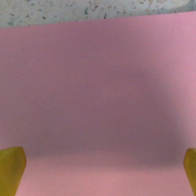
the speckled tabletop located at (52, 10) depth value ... 5.2 inches.
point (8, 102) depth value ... 5.1 inches.
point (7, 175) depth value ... 3.2 inches.
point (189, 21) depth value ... 5.0 inches.
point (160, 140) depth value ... 4.8 inches.
